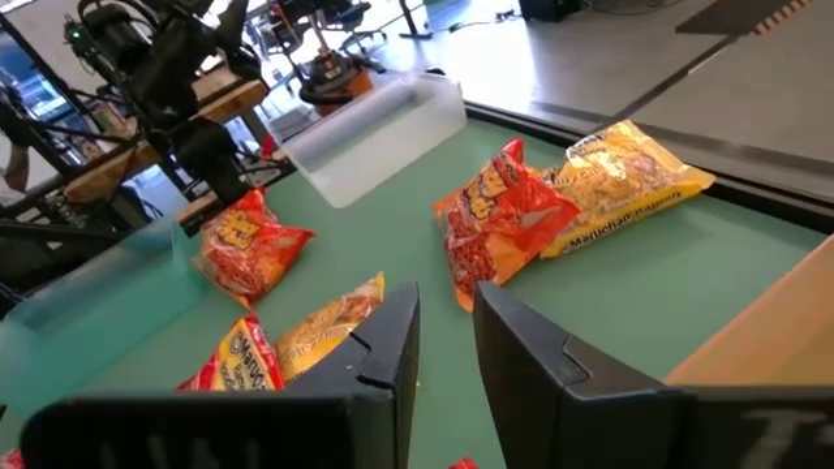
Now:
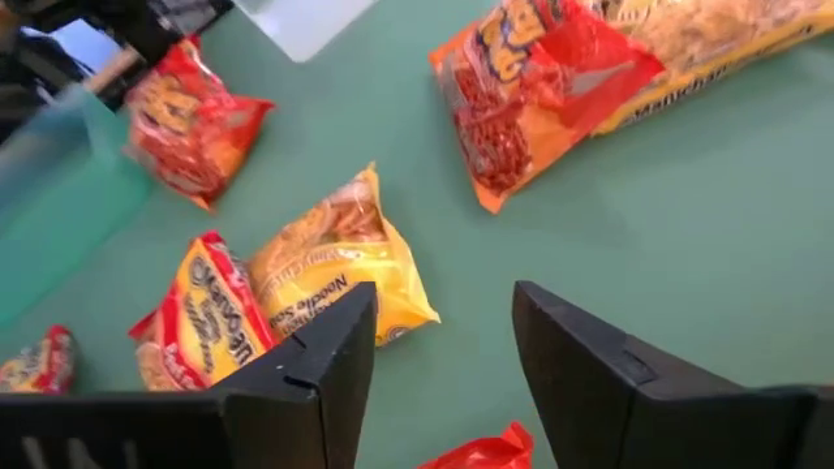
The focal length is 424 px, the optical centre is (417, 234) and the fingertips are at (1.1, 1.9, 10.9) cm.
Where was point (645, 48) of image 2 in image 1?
[570, 200]
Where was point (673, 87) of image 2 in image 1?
[594, 226]
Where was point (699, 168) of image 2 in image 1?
[614, 282]
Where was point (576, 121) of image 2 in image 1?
[527, 246]
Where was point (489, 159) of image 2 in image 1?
[466, 272]
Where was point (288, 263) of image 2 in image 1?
[308, 339]
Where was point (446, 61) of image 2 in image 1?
[444, 208]
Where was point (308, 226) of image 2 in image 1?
[327, 312]
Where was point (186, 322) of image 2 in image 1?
[219, 382]
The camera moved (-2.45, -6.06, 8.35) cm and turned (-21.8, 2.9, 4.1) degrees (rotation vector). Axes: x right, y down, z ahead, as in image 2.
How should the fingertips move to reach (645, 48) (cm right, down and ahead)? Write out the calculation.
Same point in image 1: (570, 200)
Lens distortion: small
Without the rotation = (570, 200) rotated by (21.8, -2.9, -4.1) degrees = (553, 14)
Disparity in x = 553 - 645 = -92 px
Pixels from centre = 553 - 417 = 136 px
Depth = (focal length * move right - pixels from centre * move ahead) / disparity = (424 * (-2.45) - 136 * 8.35) / (-92) = (-1038.8 - 1135.6) / (-92) = -2174.4 / (-92) = 23.6 cm
Right of the camera ~ 12.8 cm
Down from the camera ~ -10.5 cm
From the fingertips = (right, down, depth) - fingertips = (12.8, -10.5, 23.6) - (1.1, 1.9, 10.9) = (11.7, -12.4, 12.7) cm
Between the fingers? no
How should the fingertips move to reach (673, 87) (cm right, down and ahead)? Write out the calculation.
Same point in image 1: (594, 226)
Lens distortion: small
Without the rotation = (594, 226) rotated by (21.8, -2.9, -4.1) degrees = (577, 44)
Disparity in x = 577 - 673 = -96 px
Pixels from centre = 577 - 417 = 160 px
Depth = (focal length * move right - pixels from centre * move ahead) / disparity = (424 * (-2.45) - 160 * 8.35) / (-96) = (-1038.8 - 1336) / (-96) = -2374.8 / (-96) = 24.7 cm
Right of the camera ~ 15.0 cm
Down from the camera ~ -8.7 cm
From the fingertips = (right, down, depth) - fingertips = (15.0, -8.7, 24.7) - (1.1, 1.9, 10.9) = (13.9, -10.6, 13.8) cm
Between the fingers? no
